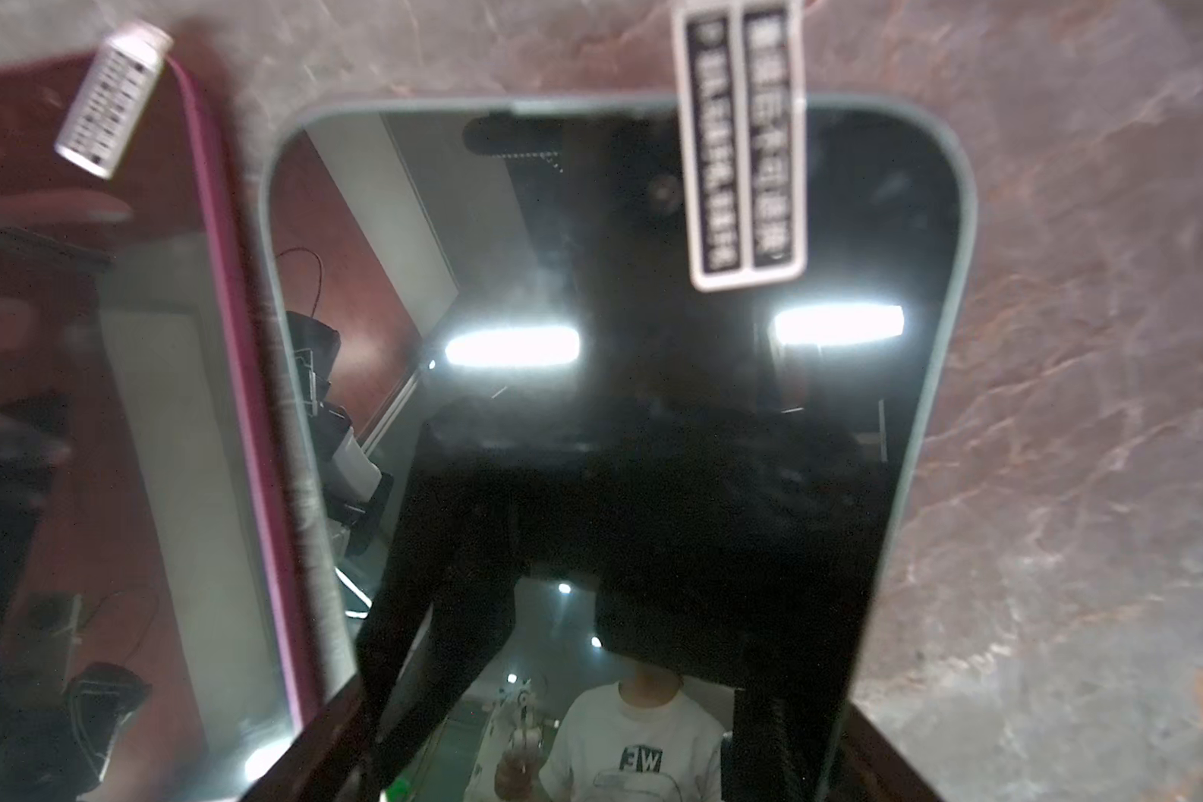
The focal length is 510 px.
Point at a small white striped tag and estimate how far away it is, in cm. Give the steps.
Position in the image: (108, 100)
Edges: (79, 167), (147, 23)
Apparent size = √((147 - 79)² + (167 - 23)²) = 159 px
Real size ≈ 3.0 cm
Distance from the camera = focal length · real size / apparent size = 510 · 3.0 / 159 = 9.6 cm
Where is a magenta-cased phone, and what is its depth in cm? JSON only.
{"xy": [70, 432], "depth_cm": 10.4}
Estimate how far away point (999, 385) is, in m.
0.116
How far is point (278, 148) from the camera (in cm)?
11.2
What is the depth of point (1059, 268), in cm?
11.6
